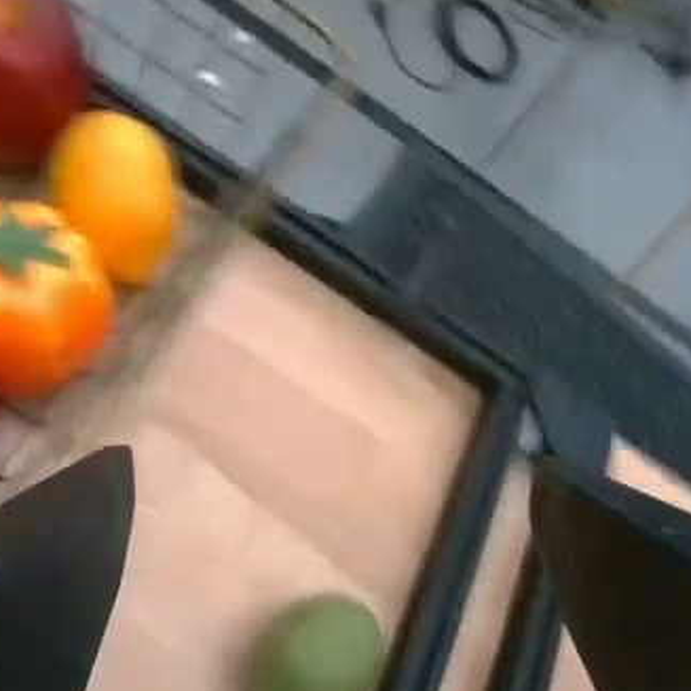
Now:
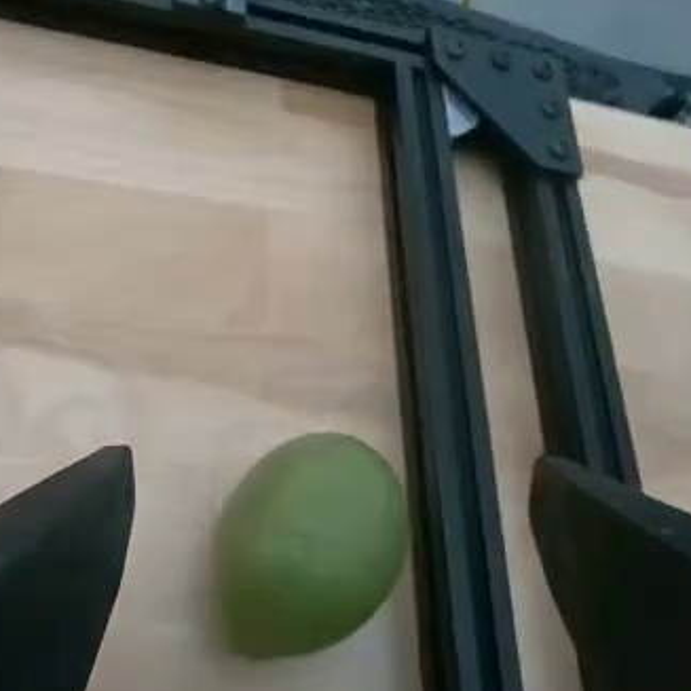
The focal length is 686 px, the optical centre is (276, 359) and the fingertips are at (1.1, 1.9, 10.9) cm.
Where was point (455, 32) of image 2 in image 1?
[556, 382]
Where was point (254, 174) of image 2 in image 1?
[381, 411]
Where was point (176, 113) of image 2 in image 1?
[358, 355]
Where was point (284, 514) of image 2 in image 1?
[309, 633]
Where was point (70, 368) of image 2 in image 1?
[227, 484]
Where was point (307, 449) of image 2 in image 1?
[341, 604]
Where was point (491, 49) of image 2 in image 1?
[573, 400]
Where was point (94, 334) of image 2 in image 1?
[246, 469]
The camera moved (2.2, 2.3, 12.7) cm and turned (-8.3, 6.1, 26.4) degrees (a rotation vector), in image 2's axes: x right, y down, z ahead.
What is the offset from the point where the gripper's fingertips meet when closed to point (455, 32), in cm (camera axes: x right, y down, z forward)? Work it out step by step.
Same point in image 1: (556, 382)
Lens distortion: small
Without the rotation = (556, 382) rotated by (8.3, -6.1, -26.4) degrees = (440, 178)
Parallax in y = 178 − 32 = 146 px
Pixels from centre = 178 − 359 = -181 px
Depth = (focal length × move down − pixels from centre × move ahead) / parallax = (686 × 2.3 − (-181) × 12.7) / 146 = (1577.8 − (-2298.7)) / 146 = 3876.5 / 146 = 26.6 cm
Right of the camera = (x − centre x) × depth / focal length = (455 − 276) × 26.6 / 686 = 6.9 cm
Down from the camera = (y − centre y) × depth / focal length = (32 − 359) × 26.6 / 686 = -12.7 cm
From the fingertips = (right, down, depth) − fingertips = (6.9, -12.7, 26.6) − (1.1, 1.9, 10.9) = (5.8, -14.6, 15.7) cm
If I closed now, would that point be between the fingertips? no
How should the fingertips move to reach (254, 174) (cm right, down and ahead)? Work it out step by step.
Same point in image 1: (381, 411)
Lens distortion: small
Without the rotation = (381, 411) rotated by (8.3, -6.1, -26.4) degrees = (299, 280)
Parallax in y = 280 − 174 = 106 px
Pixels from centre = 280 − 359 = -79 px
Depth = (focal length × move down − pixels from centre × move ahead) / parallax = (686 × 2.3 − (-79) × 12.7) / 106 = (1577.8 − (-1003.3)) / 106 = 2581.1 / 106 = 24.3 cm
Right of the camera = (x − centre x) × depth / focal length = (254 − 276) × 24.3 / 686 = -0.8 cm
Down from the camera = (y − centre y) × depth / focal length = (174 − 359) × 24.3 / 686 = -6.6 cm
From the fingertips = (right, down, depth) − fingertips = (-0.8, -6.6, 24.3) − (1.1, 1.9, 10.9) = (-1.9, -8.5, 13.4) cm
If I closed now, would that point be between the fingertips? no
